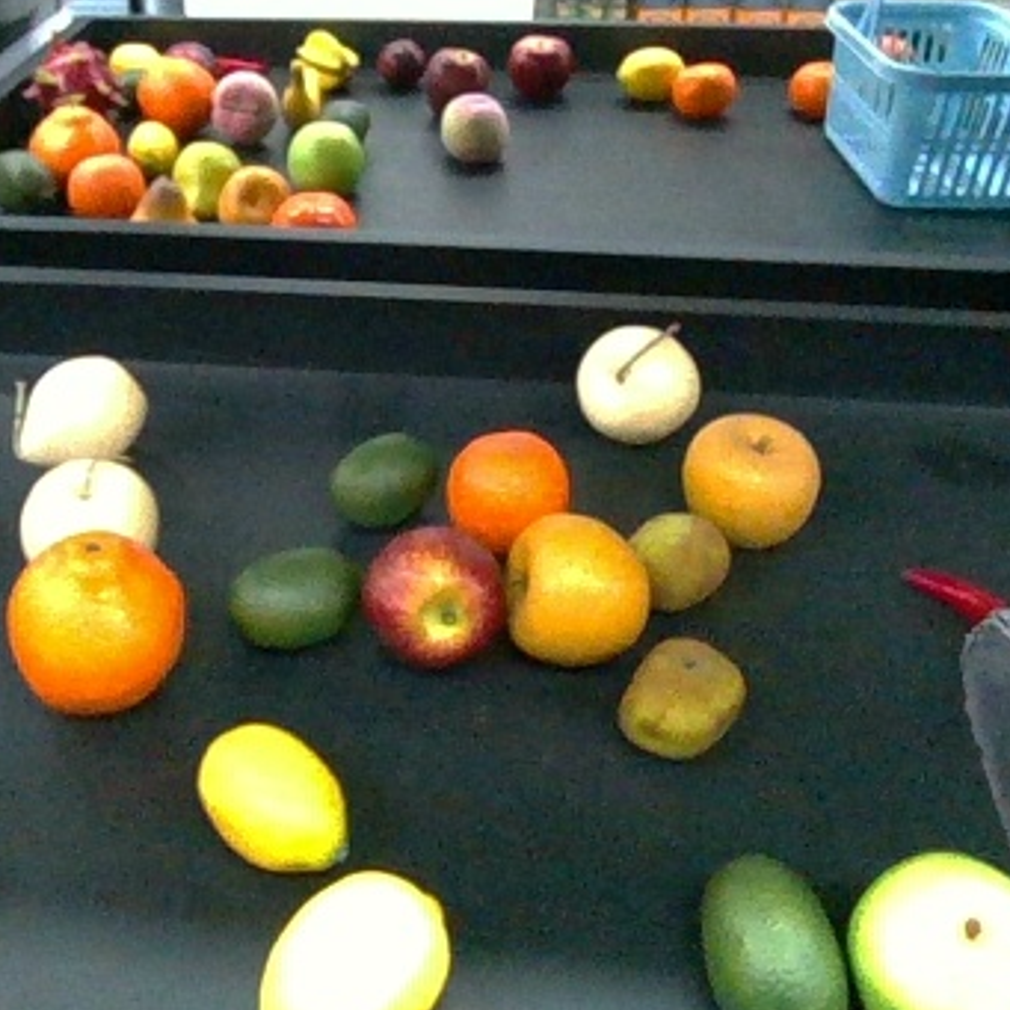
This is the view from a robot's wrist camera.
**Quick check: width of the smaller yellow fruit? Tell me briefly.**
Approximately 72 millimeters.

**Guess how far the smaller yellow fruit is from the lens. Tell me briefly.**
Looks like 567 millimeters.

